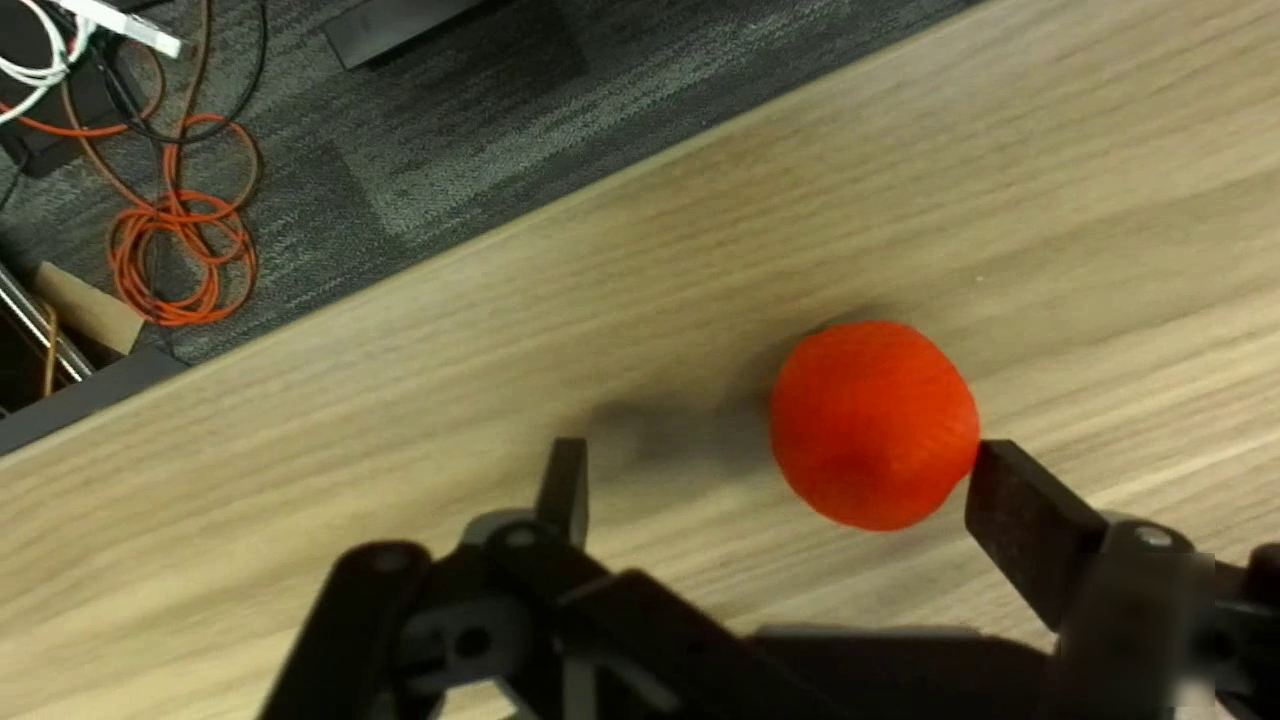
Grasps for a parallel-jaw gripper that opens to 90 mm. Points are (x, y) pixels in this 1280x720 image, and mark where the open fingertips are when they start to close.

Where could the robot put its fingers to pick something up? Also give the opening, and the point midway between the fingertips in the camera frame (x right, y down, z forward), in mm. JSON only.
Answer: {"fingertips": [[739, 484], [976, 317]], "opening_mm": 65, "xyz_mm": [48, 9, 168]}

